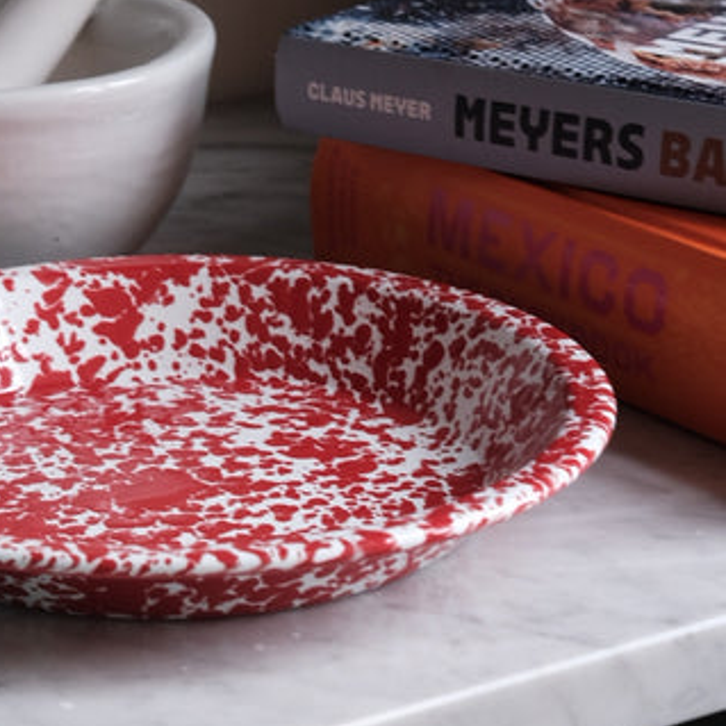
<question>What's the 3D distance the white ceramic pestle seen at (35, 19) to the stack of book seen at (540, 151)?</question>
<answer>20.5 cm</answer>
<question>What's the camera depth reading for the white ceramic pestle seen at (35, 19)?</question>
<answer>118.5 cm</answer>
